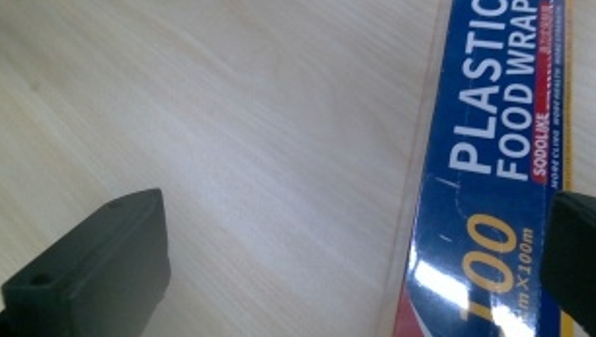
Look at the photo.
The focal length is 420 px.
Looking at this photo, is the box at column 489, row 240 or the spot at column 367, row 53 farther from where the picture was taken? The spot at column 367, row 53, I'd say.
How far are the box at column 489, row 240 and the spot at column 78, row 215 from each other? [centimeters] Looks like 17.4 cm.
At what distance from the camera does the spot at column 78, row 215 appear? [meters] Roughly 0.197 m.
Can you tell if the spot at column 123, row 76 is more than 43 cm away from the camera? nope
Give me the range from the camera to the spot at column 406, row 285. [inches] 5.0 in.
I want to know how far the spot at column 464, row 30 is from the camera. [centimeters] The depth is 16.9 cm.
